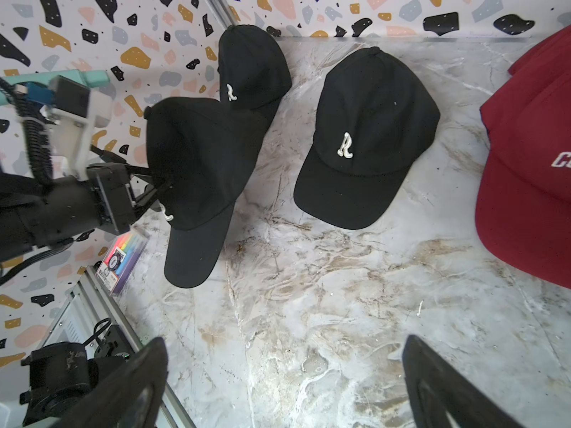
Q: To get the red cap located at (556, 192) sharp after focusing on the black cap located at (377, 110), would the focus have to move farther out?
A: No
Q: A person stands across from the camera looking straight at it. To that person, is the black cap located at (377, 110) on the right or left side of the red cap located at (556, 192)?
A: Right
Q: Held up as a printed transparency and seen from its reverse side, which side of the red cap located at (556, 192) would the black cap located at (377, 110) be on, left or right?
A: Right
